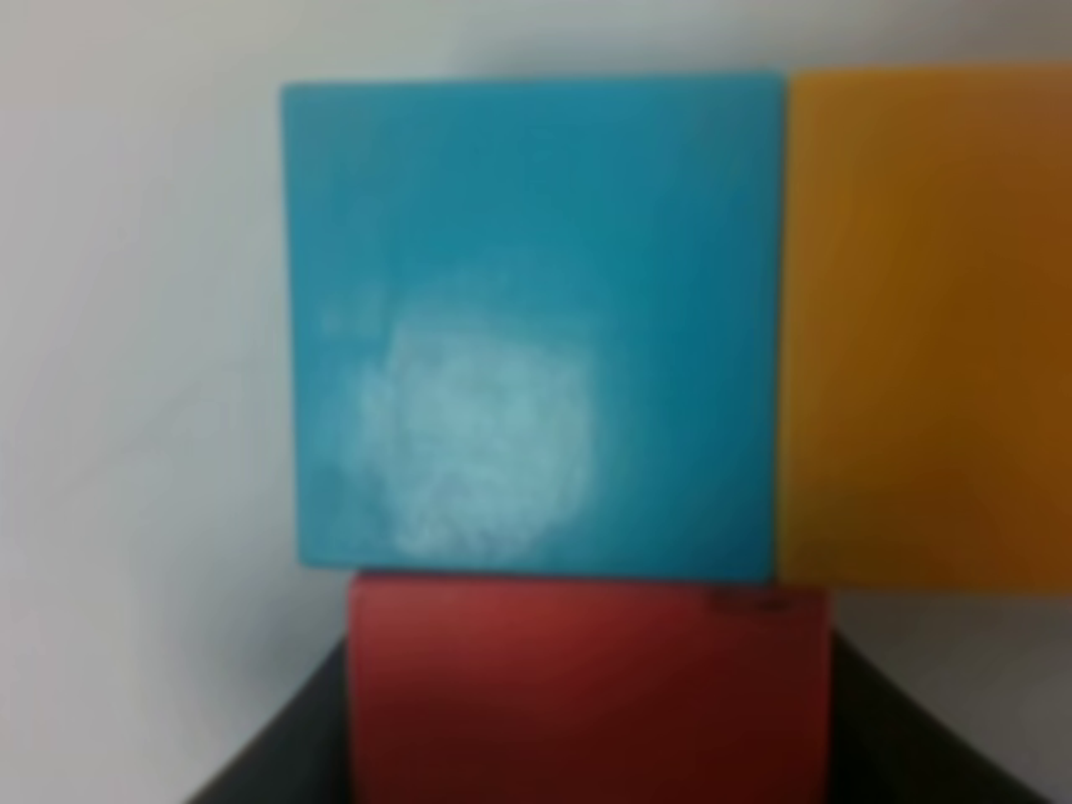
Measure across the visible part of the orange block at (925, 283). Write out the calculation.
Actual size: about 4.4 cm
Edges: (925, 69), (925, 588)
Size in the image = 588 - 69 = 519 px
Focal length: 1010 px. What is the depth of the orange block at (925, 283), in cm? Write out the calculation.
Depth = focal length * actual size / size in the image = 1010 * 4.4 / 519 = 8.6 cm
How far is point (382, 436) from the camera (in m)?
0.092
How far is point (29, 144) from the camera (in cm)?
14.3
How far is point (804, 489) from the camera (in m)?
0.090
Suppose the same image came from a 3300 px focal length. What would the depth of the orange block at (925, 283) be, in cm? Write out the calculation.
Depth = focal length * actual size / size in the image = 3300 * 4.4 / 519 = 28.0 cm
